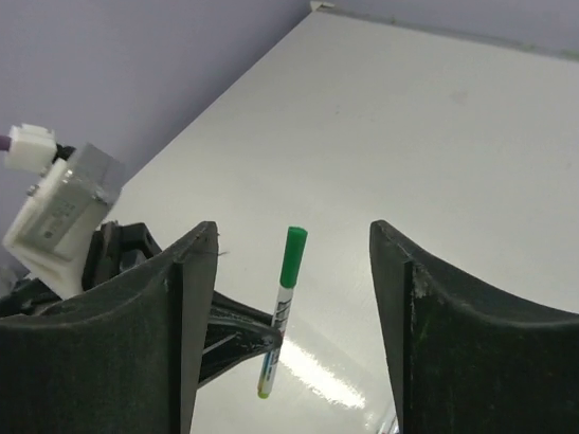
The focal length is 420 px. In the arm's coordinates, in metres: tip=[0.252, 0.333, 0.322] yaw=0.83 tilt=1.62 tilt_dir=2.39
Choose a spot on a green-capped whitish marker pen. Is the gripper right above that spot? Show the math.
Green-capped whitish marker pen: at (296, 235)
Spot straight below the gripper: (400, 419)
Offset right in the picture ≈ -0.024 m
Offset up in the picture ≈ 0.058 m
Picture right, in the arm's axes = (cos(yaw), sin(yaw)) = (cos(0.83), sin(0.83)) = (0.675, 0.738)
Picture up, in the arm's axes = (-sin(yaw), cos(yaw)) = (-0.738, 0.675)
Move = offset right × picture right + offset up × picture up = -0.024 × (0.675, 0.738) + 0.058 × (-0.738, 0.675) = (-0.059, 0.021) m
Target = tip + move = (0.252, 0.333) + (-0.059, 0.021) = (0.193, 0.354) m
Distance to move = √((-0.059)² + 0.021²) = 0.063 m
Lined up (within 0.02 m)? 0.063 ≥ 0.02, so no
